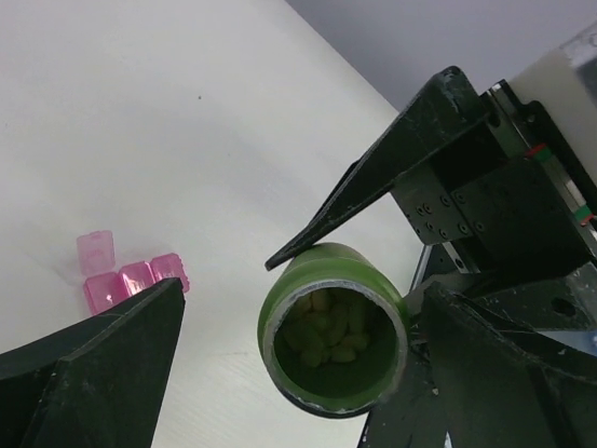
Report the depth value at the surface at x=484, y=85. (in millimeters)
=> 671
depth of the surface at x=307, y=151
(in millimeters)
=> 563
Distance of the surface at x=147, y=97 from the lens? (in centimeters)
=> 46.5
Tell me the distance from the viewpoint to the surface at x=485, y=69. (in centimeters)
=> 65.3
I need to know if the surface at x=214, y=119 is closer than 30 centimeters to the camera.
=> nope
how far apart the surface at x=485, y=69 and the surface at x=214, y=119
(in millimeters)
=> 430
